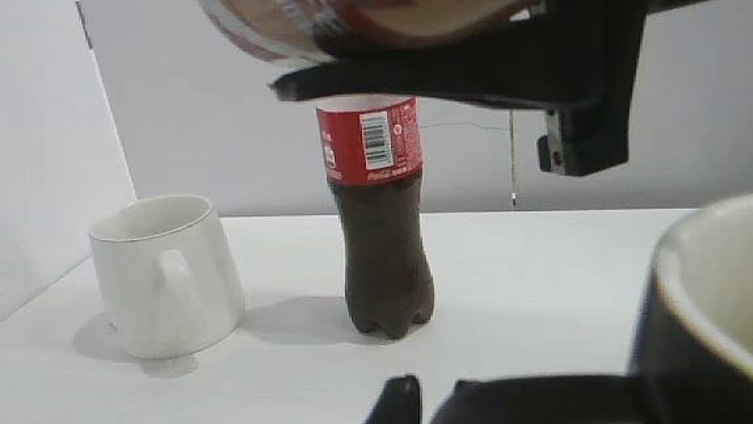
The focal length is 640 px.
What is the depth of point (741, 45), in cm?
55.2
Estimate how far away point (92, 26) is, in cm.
61.6
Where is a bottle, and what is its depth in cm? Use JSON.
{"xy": [369, 130], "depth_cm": 37.2}
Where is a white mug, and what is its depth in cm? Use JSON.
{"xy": [167, 275], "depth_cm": 41.5}
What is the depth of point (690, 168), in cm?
60.6
